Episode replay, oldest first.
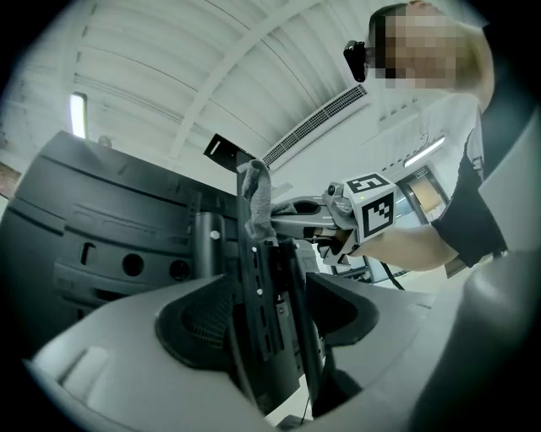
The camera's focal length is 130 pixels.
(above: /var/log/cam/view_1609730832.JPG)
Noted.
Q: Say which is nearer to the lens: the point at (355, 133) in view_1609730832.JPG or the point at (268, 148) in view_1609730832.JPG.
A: The point at (355, 133) in view_1609730832.JPG.
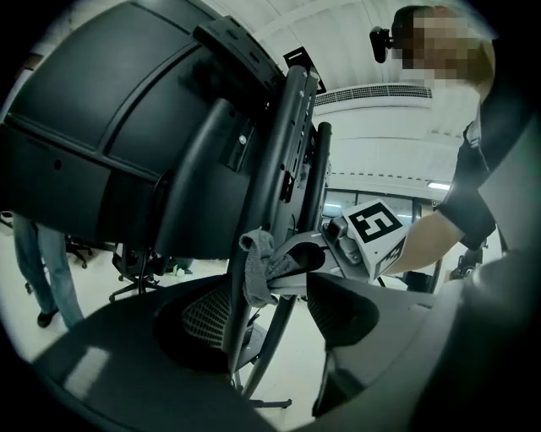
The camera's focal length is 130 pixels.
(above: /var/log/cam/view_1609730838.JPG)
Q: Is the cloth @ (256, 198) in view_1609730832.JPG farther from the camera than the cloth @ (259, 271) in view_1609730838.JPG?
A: Yes.
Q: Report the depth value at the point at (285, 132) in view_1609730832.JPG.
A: Approximately 1.473 metres.
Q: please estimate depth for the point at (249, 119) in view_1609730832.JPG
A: Approximately 1.242 metres.
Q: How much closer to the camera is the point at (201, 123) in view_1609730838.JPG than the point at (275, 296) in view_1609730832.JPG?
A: 0.081 metres.
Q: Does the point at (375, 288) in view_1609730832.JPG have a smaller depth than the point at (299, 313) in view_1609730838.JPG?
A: Yes.
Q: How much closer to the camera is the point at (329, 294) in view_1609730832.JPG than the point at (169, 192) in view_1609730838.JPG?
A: 0.106 metres.
